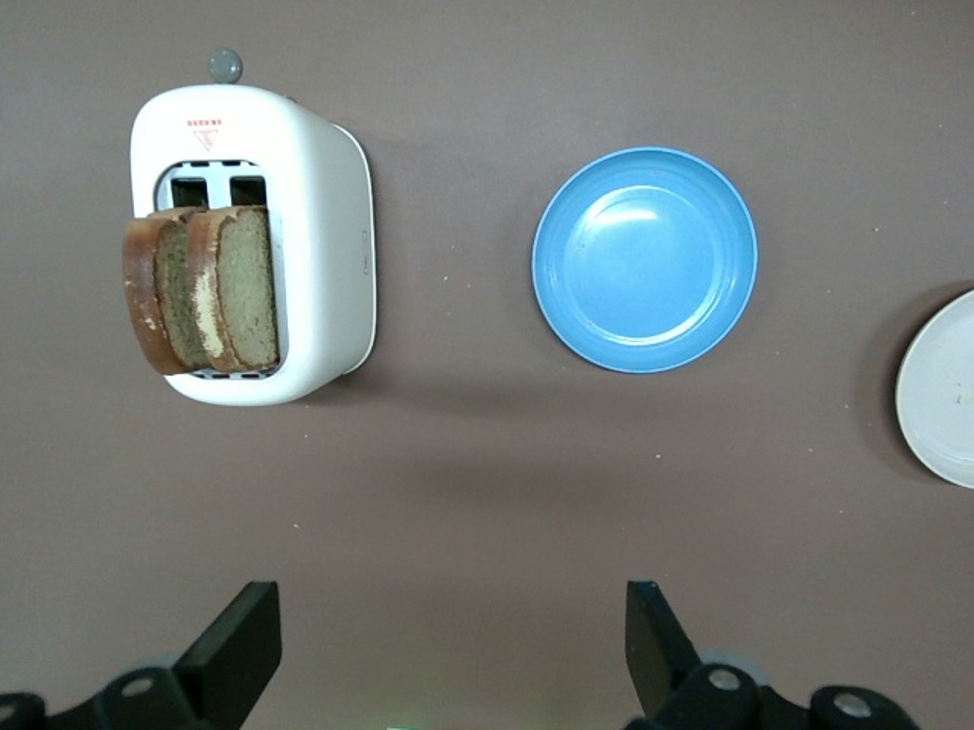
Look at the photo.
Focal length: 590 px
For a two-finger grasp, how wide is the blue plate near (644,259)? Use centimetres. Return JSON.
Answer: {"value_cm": 19.8}
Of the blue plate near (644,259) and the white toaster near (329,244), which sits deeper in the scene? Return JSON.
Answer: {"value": "blue plate"}
